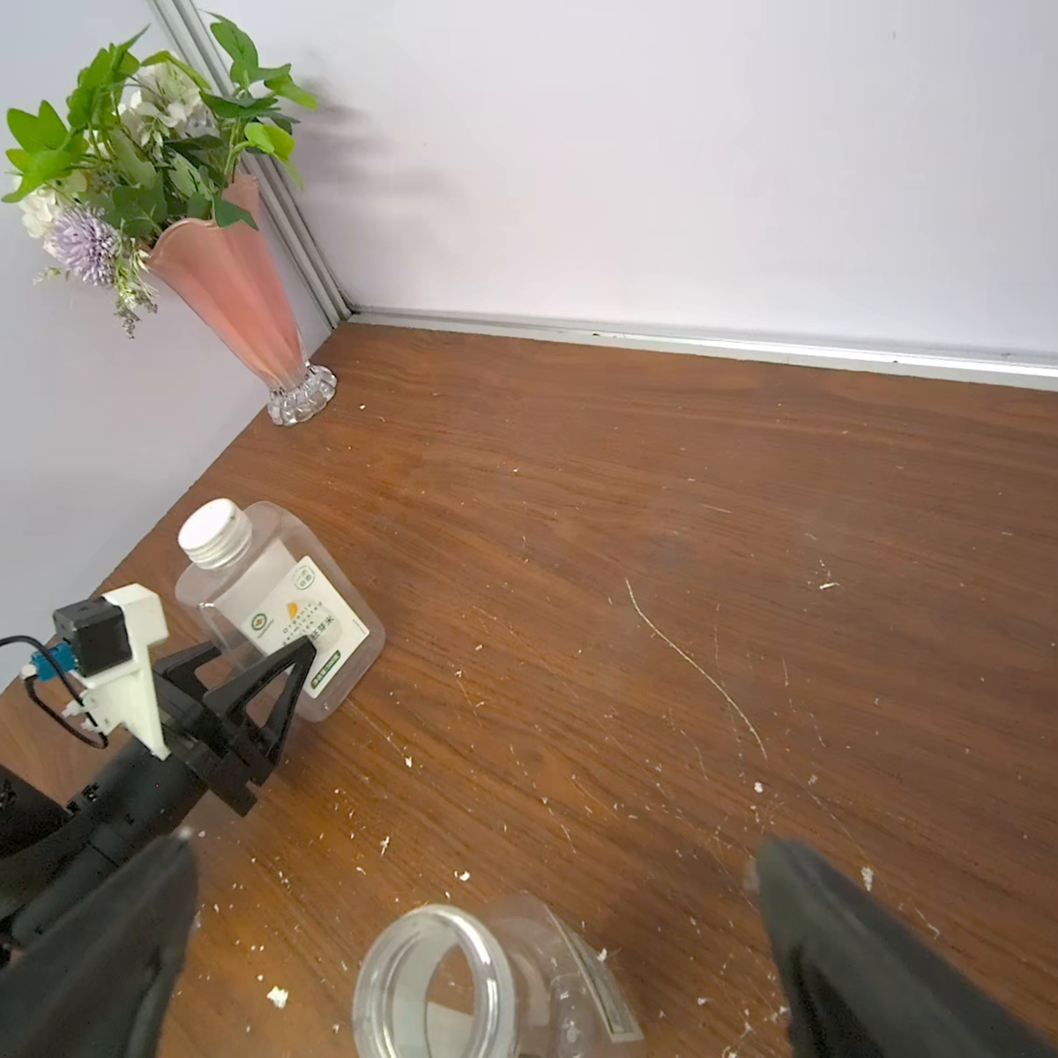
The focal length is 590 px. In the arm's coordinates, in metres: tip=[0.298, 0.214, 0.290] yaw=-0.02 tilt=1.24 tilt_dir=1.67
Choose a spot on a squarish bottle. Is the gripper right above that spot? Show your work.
Squarish bottle: at (266, 589)
Going straight down, the gripper lands at: (640, 1047)
Error right in the picture ≈ -0.175 m
Error up in the picture ≈ 0.206 m
Picture right, in the arm's axes = (cos(yaw), sin(yaw)) = (cos(-0.02), sin(-0.02)) = (1.000, -0.020)
Picture up, in the arm's axes = (-sin(yaw), cos(yaw)) = (0.020, 1.000)
Move = error right × picture right + error up × picture up = -0.175 × (1.000, -0.020) + 0.206 × (0.020, 1.000) = (-0.171, 0.209) m
Goal = tip + move = (0.298, 0.214) + (-0.171, 0.209) = (0.127, 0.423) m
Distance to move = √((-0.171)² + 0.209²) = 0.270 m
Lined up (within 0.02 m)? 0.270 ≥ 0.02, so no
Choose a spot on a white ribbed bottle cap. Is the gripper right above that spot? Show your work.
White ribbed bottle cap: at (213, 538)
Going straight down, the gripper lands at: (640, 1047)
Error right in the picture ≈ -0.192 m
Error up in the picture ≈ 0.219 m
Picture right, in the arm's axes = (cos(yaw), sin(yaw)) = (cos(-0.02), sin(-0.02)) = (1.000, -0.020)
Picture up, in the arm's axes = (-sin(yaw), cos(yaw)) = (0.020, 1.000)
Move = error right × picture right + error up × picture up = -0.192 × (1.000, -0.020) + 0.219 × (0.020, 1.000) = (-0.188, 0.223) m
Goal = tip + move = (0.298, 0.214) + (-0.188, 0.223) = (0.110, 0.437) m
Distance to move = √((-0.188)² + 0.223²) = 0.292 m
Lined up (within 0.02 m)? 0.292 ≥ 0.02, so no
